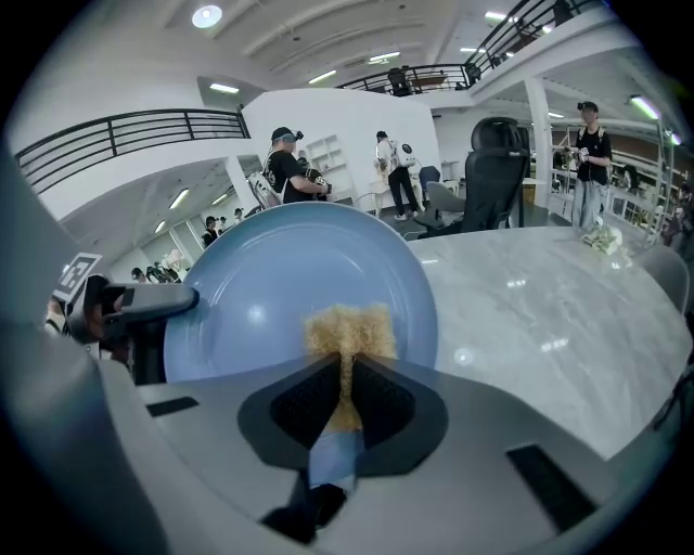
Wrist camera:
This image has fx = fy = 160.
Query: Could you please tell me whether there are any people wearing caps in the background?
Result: Yes, there are people wearing caps in the background.
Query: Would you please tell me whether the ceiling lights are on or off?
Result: They are on.
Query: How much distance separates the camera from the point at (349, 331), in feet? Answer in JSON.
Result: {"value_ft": 0.3}
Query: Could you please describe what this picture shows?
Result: A gripper holds a tan, bristly brush-like object in front of a round blue pan or plate by a marble-patterned table, with several people in a large white room behind.
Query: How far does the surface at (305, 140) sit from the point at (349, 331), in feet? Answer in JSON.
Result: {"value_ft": 12.8}
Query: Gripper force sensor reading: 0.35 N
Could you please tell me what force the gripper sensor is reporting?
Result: The gripper force sensor is reporting 0.35 N.
